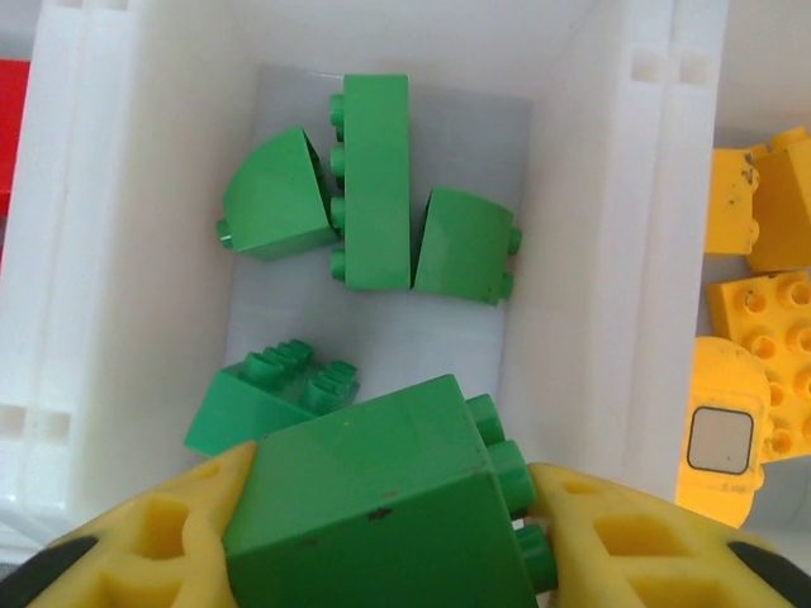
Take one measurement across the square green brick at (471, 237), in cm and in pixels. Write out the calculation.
Real size ≈ 3.1 cm
Edge pixels: (460, 297), (479, 196)
Size in pixels = √((479 − 460)² + (297 − 196)²) = 103 px
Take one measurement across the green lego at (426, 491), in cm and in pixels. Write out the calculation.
Real size ≈ 4.5 cm
Edge pixels: (243, 491), (534, 491)
Size in pixels = 534 − 243 = 291 px
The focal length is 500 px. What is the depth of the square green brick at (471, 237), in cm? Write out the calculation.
Distance from the camera = focal length × real size ÷ size in pixels = 500 × 3.1 ÷ 103 = 15.0 cm
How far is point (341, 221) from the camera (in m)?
0.146
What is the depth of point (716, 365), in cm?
14.5
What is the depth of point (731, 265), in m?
0.177
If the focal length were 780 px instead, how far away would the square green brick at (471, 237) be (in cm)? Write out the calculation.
Distance from the camera = focal length × real size ÷ size in pixels = 780 × 3.1 ÷ 103 = 23.5 cm
